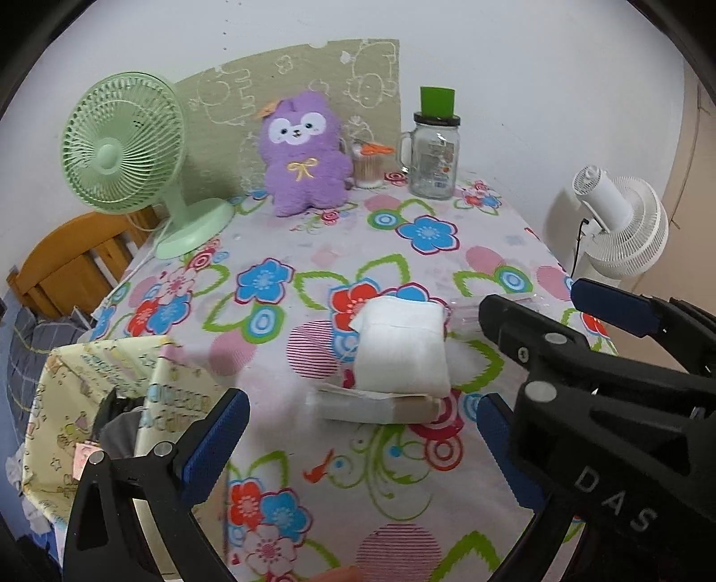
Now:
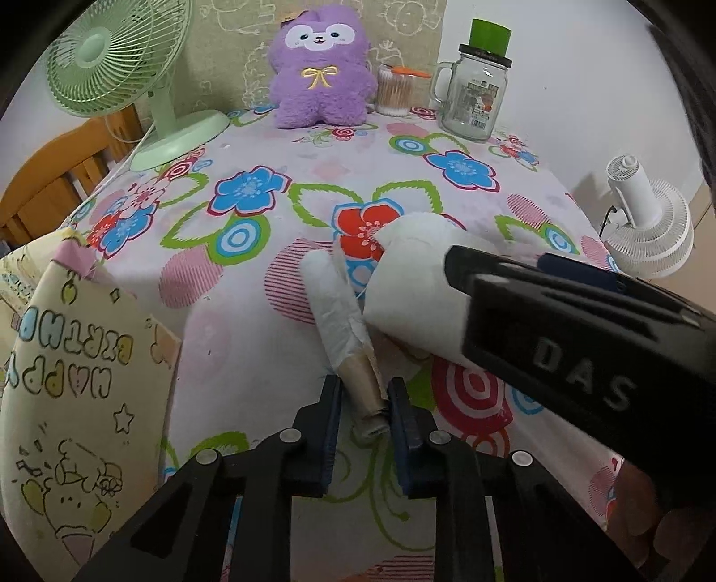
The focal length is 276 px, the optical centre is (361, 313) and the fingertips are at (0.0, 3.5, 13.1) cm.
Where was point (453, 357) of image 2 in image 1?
[418, 395]
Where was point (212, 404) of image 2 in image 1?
[261, 436]
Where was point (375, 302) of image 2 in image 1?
[358, 371]
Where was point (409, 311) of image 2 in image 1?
[381, 374]
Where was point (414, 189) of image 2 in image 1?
[388, 264]
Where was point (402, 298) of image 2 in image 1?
[375, 365]
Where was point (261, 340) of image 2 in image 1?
[290, 393]
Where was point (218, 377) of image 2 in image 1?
[264, 417]
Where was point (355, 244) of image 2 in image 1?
[346, 319]
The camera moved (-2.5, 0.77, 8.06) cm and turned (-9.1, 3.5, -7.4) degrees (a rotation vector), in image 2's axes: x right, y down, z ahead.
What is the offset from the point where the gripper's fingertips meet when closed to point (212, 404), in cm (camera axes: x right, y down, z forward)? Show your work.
In image 1: (261, 436)
Lens distortion: too large to triangulate
Estimated depth ≈ 12.3 cm
Right of the camera ≈ -7.7 cm
Down from the camera ≈ 4.8 cm
From the fingertips = (right, down, depth) − fingertips = (-7.7, 4.8, 12.3) − (0.0, 3.5, 13.1) = (-7.7, 1.3, -0.8) cm
Between the fingers? no
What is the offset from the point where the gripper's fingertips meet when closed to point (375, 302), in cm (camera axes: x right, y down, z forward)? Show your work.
In image 1: (358, 371)
Lens distortion: small
Corrected for the turn = (358, 371) rotated by (9.1, -3.5, 7.4) degrees = (337, 325)
Parallax in x = 337 − 375 = -38 px
Pixels from centre = 337 − 361 = -24 px
Depth = (focal length × move right − pixels from centre × move ahead) ÷ parallax = (276 × (-2.5) − (-24) × 8.06) ÷ (-38) = (-690 − (-193.44)) ÷ (-38) = -496.56 ÷ (-38) = 13.1 cm
Right of the camera = (x − centre x) × depth ÷ focal length = (375 − 361) × 13.1 ÷ 276 = 0.7 cm
Down from the camera = (y − centre y) × depth ÷ focal length = (302 − 313) × 13.1 ÷ 276 = -0.5 cm
From the fingertips = (right, down, depth) − fingertips = (0.7, -0.5, 13.1) − (0.0, 3.5, 13.1) = (0.7, -4.0, 0.0) cm
Between the fingers? no
